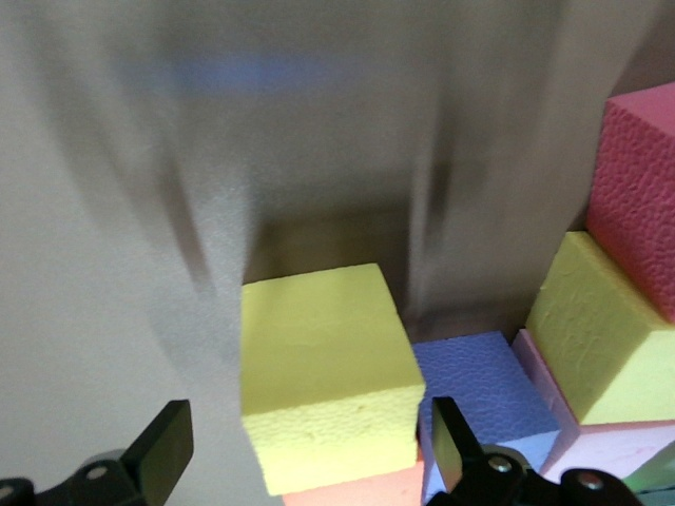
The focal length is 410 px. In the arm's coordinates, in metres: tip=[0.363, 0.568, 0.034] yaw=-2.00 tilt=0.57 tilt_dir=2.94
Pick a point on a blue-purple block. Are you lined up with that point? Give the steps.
Blue-purple block: at (475, 369)
Going straight down, the gripper lands at: (312, 403)
Gap right in the picture ≈ 0.082 m
Gap up in the picture ≈ -0.023 m (measured in the arm's xy plane; from this camera angle, the point appears above the landing spot)
Picture right, in the arm's axes = (cos(yaw), sin(yaw)) = (cos(-2.00), sin(-2.00)) = (-0.416, -0.909)
Picture up, in the arm's axes = (-sin(yaw), cos(yaw)) = (0.909, -0.416)
Move = gap right × picture right + gap up × picture up = 0.082 × (-0.416, -0.909) + (-0.023) × (0.909, -0.416) = (-0.055, -0.065) m
Goal = tip + move = (0.363, 0.568) + (-0.055, -0.065) = (0.308, 0.503) m
Length of the move = √((-0.055)² + (-0.065)²) = 0.085 m
Lined up (within 0.02 m)? 0.085 ≥ 0.02, so no
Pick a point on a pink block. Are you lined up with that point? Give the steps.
Pink block: at (631, 208)
Going straight down, the gripper lands at: (312, 403)
Gap right in the picture ≈ 0.123 m
Gap up in the picture ≈ 0.068 m
Picture right, in the arm's axes = (cos(yaw), sin(yaw)) = (cos(-2.00), sin(-2.00)) = (-0.416, -0.909)
Picture up, in the arm's axes = (-sin(yaw), cos(yaw)) = (0.909, -0.416)
Move = gap right × picture right + gap up × picture up = 0.123 × (-0.416, -0.909) + 0.068 × (0.909, -0.416) = (0.011, -0.140) m
Goal = tip + move = (0.363, 0.568) + (0.011, -0.140) = (0.374, 0.428) m
Length of the move = √(0.011² + (-0.140)²) = 0.140 m
Lined up (within 0.02 m)? 0.140 ≥ 0.02, so no
